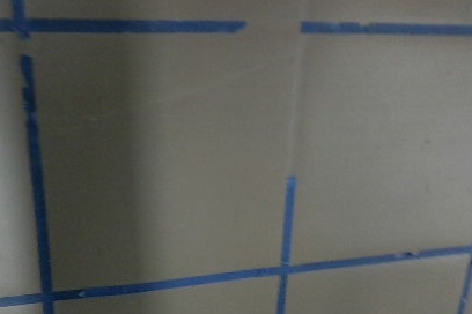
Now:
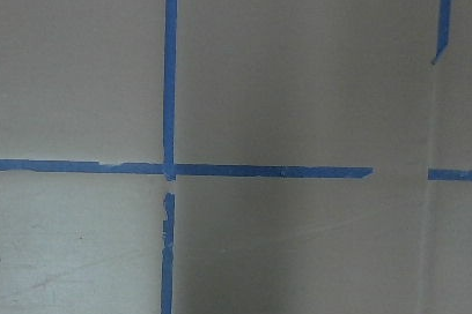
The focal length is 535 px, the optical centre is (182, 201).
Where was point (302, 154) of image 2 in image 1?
[172, 6]
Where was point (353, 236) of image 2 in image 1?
[227, 95]
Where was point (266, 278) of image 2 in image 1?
[141, 145]
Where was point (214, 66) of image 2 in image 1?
out of view
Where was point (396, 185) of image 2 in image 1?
[269, 39]
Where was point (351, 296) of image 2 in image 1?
[225, 156]
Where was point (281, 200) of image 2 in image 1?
[152, 59]
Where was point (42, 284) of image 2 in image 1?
out of view
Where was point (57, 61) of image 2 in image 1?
out of view
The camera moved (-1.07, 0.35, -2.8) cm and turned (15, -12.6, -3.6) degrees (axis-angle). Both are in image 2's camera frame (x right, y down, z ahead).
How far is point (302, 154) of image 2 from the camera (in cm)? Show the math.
Match in image 1: (172, 6)
Lens distortion: small
With the camera's turn undone = (172, 6) rotated by (-15, 12.6, 3.6) degrees = (296, 155)
Parallax in x = 296 - 302 = -6 px, too small to triangulate
Depth: about 48.6 cm
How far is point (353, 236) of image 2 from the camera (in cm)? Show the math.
Match in image 1: (227, 95)
Lens distortion: small
With the camera's turn undone = (227, 95) rotated by (-15, 12.6, 3.6) degrees = (351, 242)
Parallax in y = 242 - 236 = 6 px, too small to triangulate
Depth: about 49.4 cm
